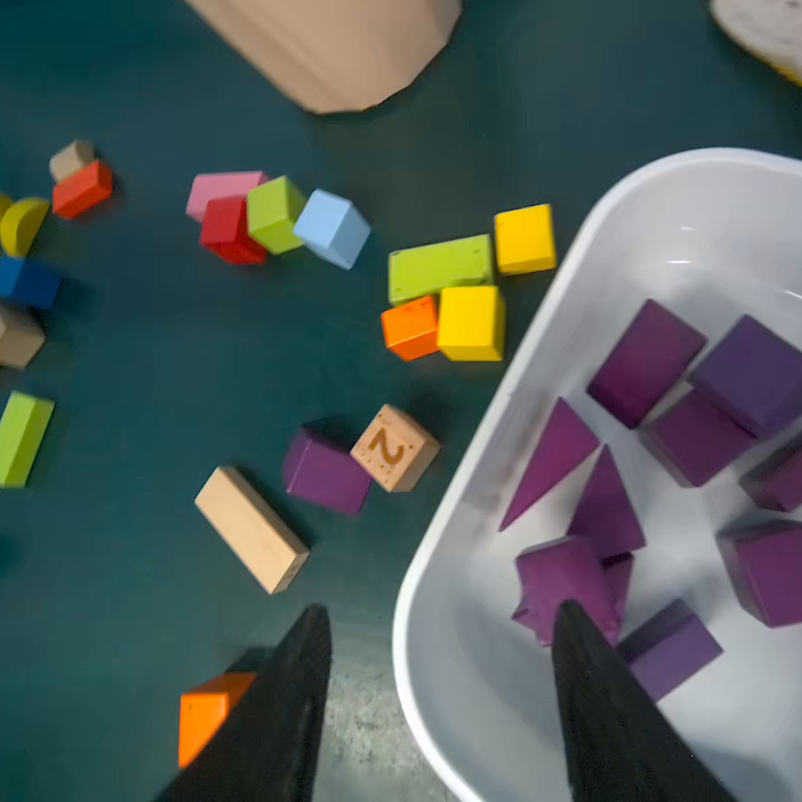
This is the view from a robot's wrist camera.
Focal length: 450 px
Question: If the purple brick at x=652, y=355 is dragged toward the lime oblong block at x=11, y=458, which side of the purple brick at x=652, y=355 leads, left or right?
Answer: left

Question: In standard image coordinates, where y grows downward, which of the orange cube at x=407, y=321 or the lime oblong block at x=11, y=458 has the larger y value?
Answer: the lime oblong block

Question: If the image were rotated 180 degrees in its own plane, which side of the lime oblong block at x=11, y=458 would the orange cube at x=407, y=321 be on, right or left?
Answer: left

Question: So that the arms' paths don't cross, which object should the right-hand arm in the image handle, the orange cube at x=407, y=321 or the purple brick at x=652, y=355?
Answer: the purple brick

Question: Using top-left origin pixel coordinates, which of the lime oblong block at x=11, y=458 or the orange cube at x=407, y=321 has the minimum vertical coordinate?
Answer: the orange cube

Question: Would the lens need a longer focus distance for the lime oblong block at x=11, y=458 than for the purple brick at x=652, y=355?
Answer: yes

